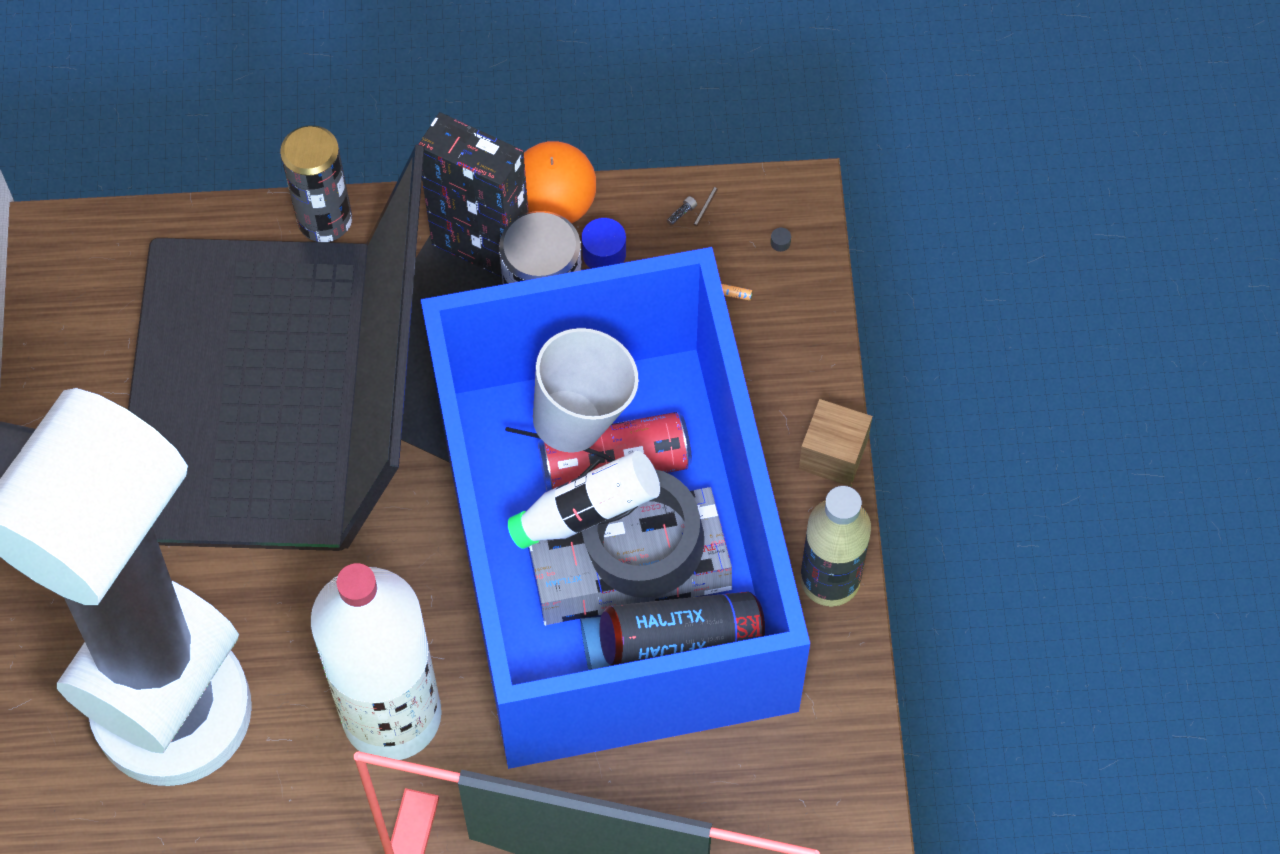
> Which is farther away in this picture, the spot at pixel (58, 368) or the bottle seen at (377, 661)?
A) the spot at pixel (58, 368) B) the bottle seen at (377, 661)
A) the spot at pixel (58, 368)
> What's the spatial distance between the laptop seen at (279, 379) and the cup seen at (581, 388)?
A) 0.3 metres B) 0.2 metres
A) 0.3 metres
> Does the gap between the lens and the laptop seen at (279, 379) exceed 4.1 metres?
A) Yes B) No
B) No
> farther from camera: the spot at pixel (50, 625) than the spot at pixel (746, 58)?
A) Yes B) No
B) No
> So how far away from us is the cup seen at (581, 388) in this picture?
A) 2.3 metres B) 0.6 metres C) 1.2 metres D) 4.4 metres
A) 2.3 metres
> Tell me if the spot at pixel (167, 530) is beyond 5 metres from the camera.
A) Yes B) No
B) No
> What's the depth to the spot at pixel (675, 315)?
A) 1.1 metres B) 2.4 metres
B) 2.4 metres
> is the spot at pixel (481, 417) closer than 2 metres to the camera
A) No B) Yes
A) No
